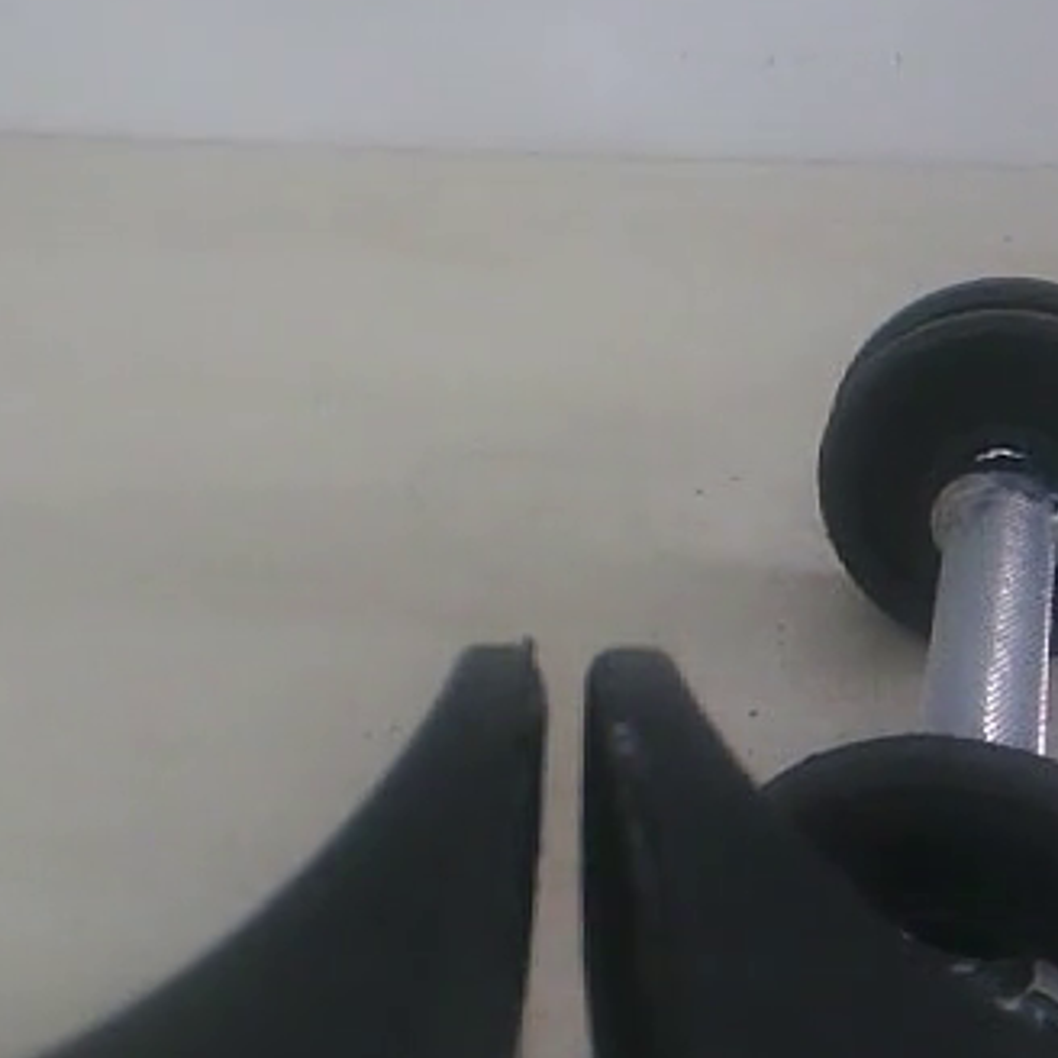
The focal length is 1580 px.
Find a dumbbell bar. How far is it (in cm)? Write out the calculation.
Location: (998, 614)
Endpoints: (935, 599), (1054, 615)
Apparent span = √((1054 - 935)² + (615 - 599)²) = 120 px
Actual span ≈ 2.5 cm
Distance from the camera = focal length · actual span / apparent span = 1580 · 2.5 / 120 = 32.9 cm
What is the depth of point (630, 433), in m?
0.491
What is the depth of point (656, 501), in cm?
46.0
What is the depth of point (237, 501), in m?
0.454
